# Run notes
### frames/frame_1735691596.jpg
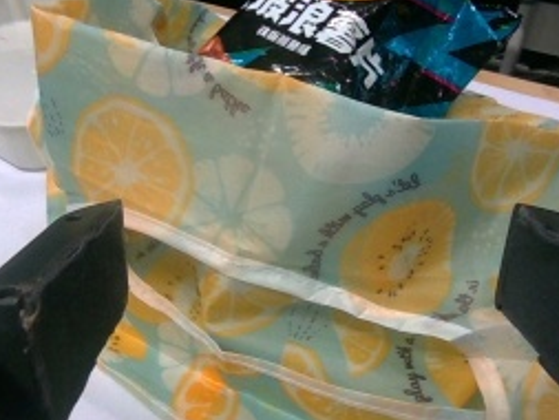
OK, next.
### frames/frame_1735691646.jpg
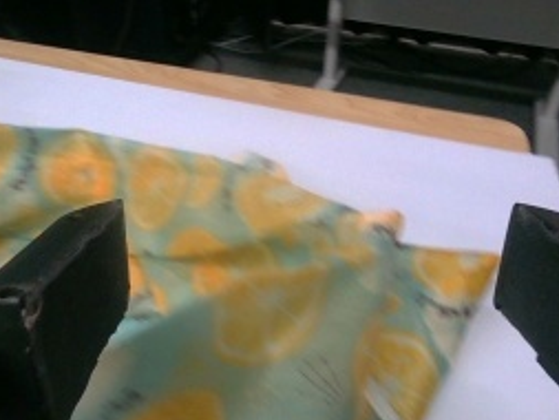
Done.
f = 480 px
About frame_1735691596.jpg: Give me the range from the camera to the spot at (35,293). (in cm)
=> 6.3 cm
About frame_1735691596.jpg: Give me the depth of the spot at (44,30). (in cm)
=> 16.2 cm
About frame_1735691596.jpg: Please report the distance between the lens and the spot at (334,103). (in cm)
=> 14.7 cm
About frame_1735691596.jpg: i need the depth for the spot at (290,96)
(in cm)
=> 14.9 cm
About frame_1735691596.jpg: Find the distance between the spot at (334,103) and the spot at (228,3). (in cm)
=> 165.9 cm
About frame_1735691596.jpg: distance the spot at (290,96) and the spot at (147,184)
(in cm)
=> 6.1 cm
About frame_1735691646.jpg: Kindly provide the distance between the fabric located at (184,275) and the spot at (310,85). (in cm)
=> 159.4 cm
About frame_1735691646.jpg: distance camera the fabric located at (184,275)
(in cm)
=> 25.8 cm
